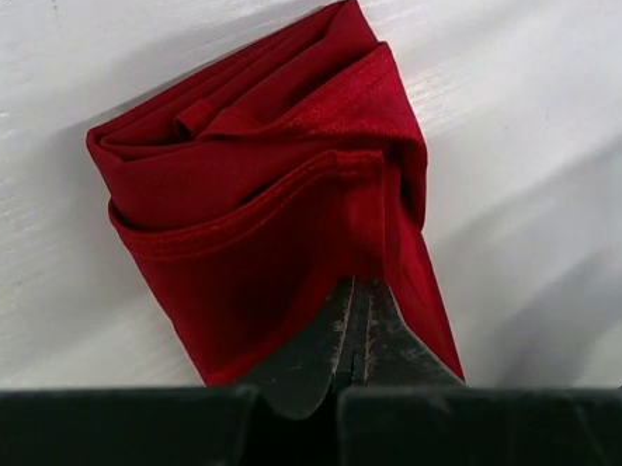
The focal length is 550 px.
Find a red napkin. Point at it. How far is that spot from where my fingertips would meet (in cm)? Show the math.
Where the fingertips would meet: pixel (364, 286), depth: about 14.9 cm
Red napkin: pixel (264, 183), depth: about 13.6 cm
Forward = object depth - fingertip depth = 13.6 - 14.9 = -1.3 cm
Right of the fingertips: about -2.4 cm
Down from the fingertips: about -2.7 cm
Distance = sqrt(forward^2 + right^2 + down^2) = sqrt((-1.3)^2 + (-2.4)^2 + (-2.7)^2) = 3.8 cm
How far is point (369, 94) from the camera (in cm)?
14.2
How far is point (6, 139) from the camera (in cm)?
12.8
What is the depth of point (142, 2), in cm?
13.3
